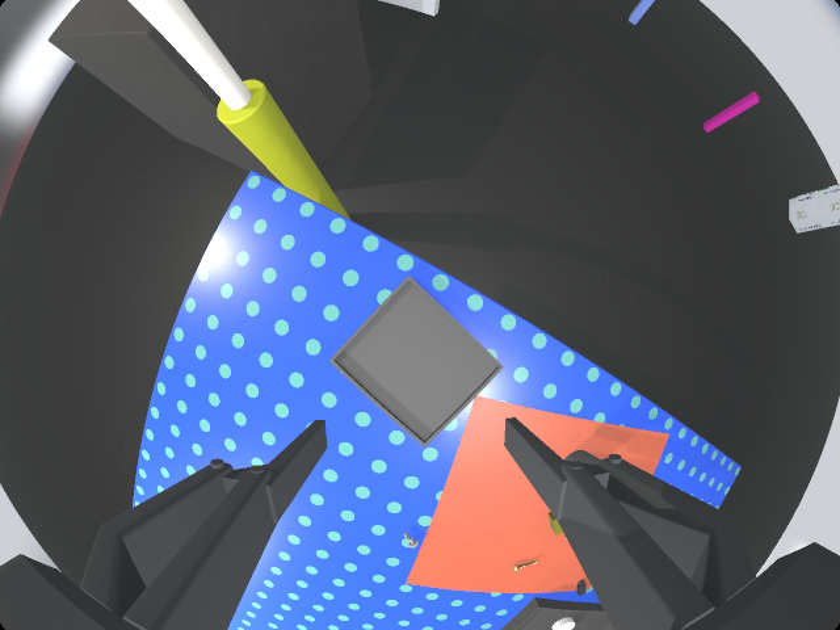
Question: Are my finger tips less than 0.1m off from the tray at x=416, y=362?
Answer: no

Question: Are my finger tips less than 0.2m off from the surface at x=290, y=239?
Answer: no

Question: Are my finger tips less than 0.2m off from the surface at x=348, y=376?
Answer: no

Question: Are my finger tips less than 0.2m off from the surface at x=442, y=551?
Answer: no

